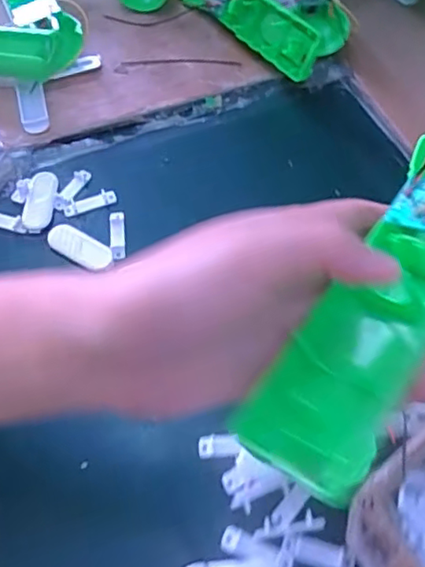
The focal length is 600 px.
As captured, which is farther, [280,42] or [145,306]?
[280,42]

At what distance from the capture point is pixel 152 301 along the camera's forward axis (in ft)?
0.645

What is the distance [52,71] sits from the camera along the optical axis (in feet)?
1.493

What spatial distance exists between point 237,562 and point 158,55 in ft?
1.238

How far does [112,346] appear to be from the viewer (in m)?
0.204

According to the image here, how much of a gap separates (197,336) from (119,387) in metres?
0.035

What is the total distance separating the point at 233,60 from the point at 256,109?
53 mm

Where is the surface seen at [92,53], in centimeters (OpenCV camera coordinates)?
(-10.1, -19.3, 48.8)

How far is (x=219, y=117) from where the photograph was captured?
0.475m

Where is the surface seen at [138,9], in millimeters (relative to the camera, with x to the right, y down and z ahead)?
(-68, -248, 523)

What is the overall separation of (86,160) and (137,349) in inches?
11.08

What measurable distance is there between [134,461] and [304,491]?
0.122 metres

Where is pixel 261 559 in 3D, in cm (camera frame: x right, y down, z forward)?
(2.5, 13.7, 32.5)

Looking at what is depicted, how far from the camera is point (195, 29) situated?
51.1 cm

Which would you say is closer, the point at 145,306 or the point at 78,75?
the point at 145,306

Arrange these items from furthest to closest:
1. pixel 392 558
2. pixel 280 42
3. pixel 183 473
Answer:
pixel 280 42
pixel 183 473
pixel 392 558

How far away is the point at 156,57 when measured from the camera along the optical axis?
49.4 centimetres

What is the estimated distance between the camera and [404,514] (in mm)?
275

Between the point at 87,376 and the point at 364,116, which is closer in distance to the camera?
the point at 87,376

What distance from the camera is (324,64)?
496mm

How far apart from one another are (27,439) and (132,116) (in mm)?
241

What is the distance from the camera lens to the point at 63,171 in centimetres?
44.3

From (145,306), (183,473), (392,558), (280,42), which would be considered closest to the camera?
(145,306)
